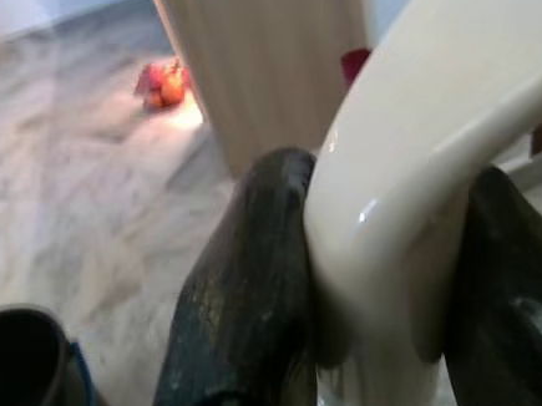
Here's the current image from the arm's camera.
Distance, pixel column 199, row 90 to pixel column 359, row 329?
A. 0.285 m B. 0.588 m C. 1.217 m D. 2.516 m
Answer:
C. 1.217 m
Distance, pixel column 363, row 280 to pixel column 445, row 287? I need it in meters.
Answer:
0.013 m
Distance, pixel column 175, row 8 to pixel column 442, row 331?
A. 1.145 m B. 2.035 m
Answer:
A. 1.145 m
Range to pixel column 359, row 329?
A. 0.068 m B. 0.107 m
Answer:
A. 0.068 m
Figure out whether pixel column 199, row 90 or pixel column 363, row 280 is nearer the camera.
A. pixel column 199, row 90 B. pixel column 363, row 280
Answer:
B. pixel column 363, row 280
